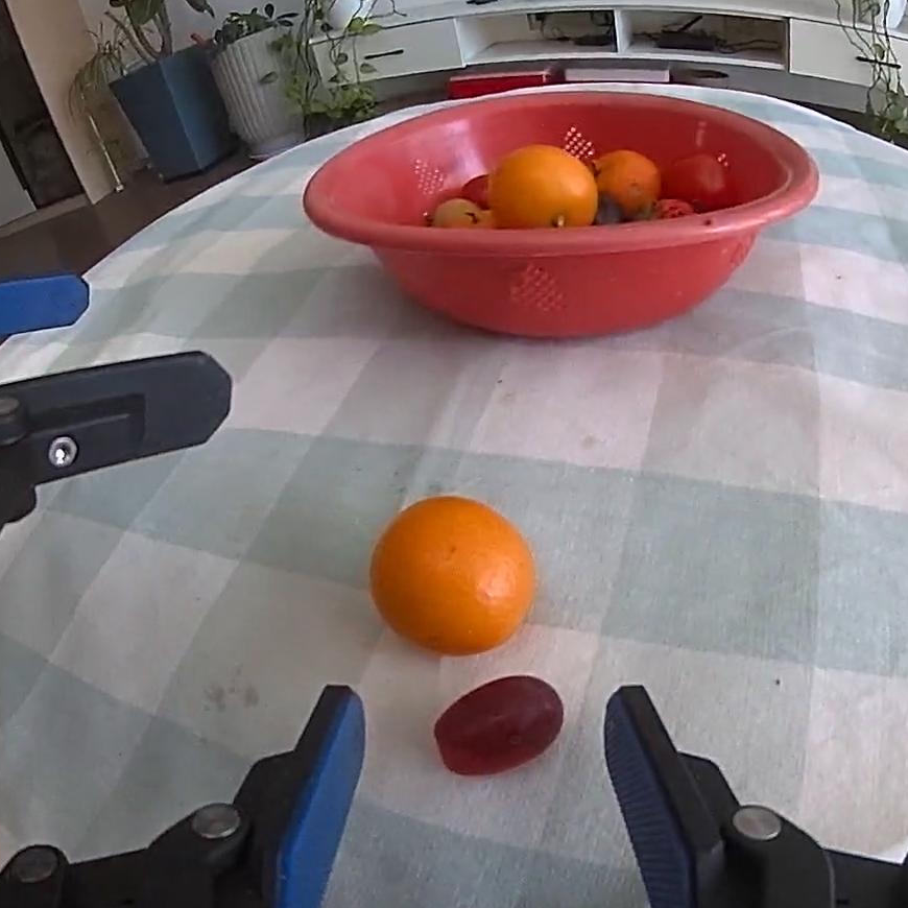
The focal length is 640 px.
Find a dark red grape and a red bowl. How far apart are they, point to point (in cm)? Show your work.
Dark red grape: pixel (499, 724), depth ≈ 12.6 cm
Red bowl: pixel (582, 291), depth ≈ 18.4 cm
Difference across the image ≈ 11.6 cm
Depth difference = 18.4 - 12.6 = 5.8 cm
Distance = √(difference across the image² + depth difference²) = √(11.6² + 5.8²) = 13.0 cm
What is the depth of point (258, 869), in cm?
6.9
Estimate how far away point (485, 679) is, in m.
0.148
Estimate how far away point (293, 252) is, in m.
0.308
